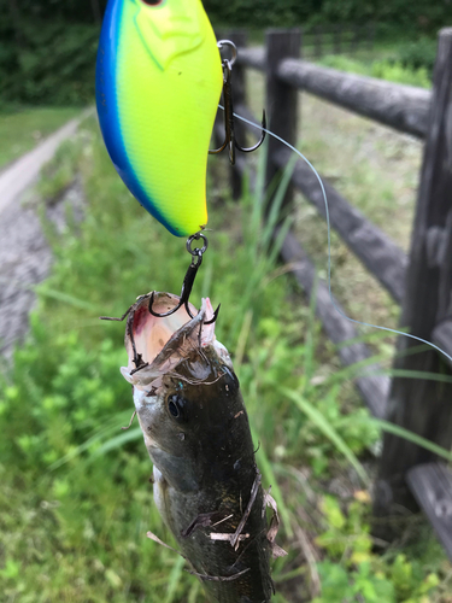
- What is the true length of the treble hook at (230, 109), not its size in pixels?
- about 0.056m
- Depth reading at the treble hook at (230, 109)?
- about 0.270m
- Please tell me the depth of the hooked fish at (200, 448) as seen from the camera.
- about 0.269m
